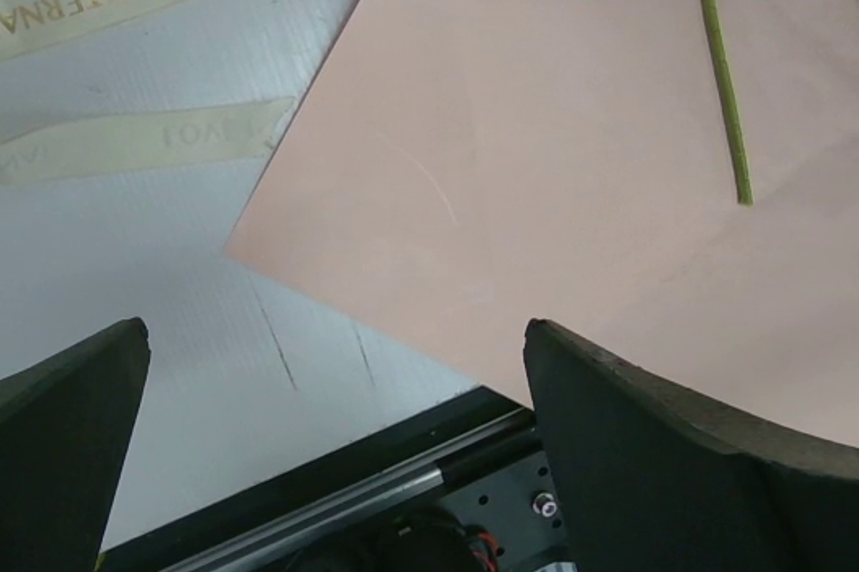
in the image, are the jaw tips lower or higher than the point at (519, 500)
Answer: Higher
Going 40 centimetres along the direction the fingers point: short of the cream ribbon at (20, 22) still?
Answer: No
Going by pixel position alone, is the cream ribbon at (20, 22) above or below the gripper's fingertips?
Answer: Above
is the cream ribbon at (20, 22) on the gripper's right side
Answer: No
